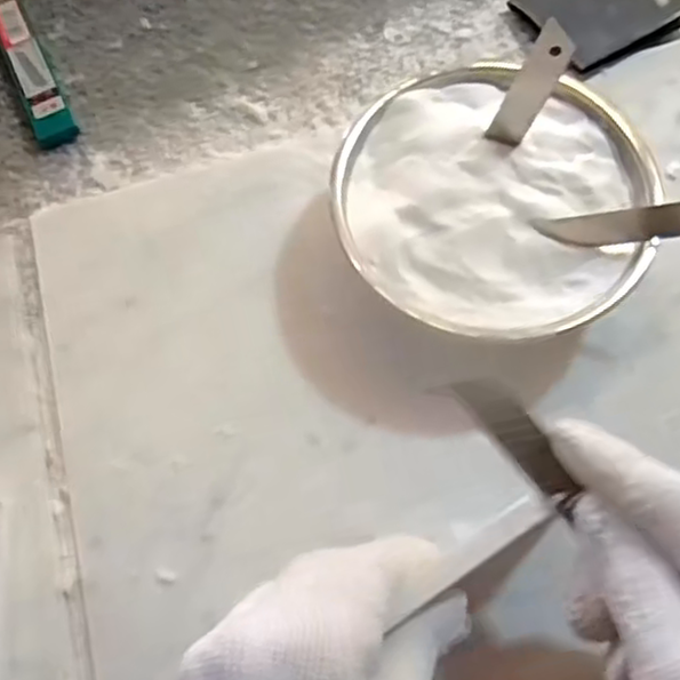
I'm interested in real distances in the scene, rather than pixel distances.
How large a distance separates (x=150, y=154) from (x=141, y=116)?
0.098 ft

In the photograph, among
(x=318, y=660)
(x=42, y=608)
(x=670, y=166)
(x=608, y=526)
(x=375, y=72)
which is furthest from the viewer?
(x=375, y=72)

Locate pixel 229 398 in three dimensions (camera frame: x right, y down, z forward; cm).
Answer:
(-5.4, 2.8, 40.0)

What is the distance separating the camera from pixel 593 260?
37.5 centimetres

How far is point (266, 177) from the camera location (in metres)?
0.45

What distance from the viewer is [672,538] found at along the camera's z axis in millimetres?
266

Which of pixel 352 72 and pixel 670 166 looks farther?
pixel 352 72

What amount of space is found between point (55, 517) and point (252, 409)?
10.4 cm

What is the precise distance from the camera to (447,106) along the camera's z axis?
0.40 metres

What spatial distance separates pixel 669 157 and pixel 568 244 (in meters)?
0.10

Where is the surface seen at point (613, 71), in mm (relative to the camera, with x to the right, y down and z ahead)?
(157, -154, 466)

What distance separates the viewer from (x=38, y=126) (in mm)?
466

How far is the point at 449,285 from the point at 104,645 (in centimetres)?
21.9

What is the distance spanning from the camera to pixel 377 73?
480mm

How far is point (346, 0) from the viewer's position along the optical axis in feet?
1.65

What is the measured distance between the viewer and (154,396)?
0.40 m

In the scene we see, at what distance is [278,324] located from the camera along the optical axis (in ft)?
1.34

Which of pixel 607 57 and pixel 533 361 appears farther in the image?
pixel 607 57

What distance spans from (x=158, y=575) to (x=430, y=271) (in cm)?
18.2

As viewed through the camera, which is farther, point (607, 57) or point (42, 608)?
point (607, 57)

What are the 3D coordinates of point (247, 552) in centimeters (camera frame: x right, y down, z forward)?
(-4.2, 9.5, 37.2)

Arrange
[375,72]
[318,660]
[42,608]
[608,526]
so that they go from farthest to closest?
[375,72]
[42,608]
[608,526]
[318,660]

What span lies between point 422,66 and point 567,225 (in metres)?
0.16
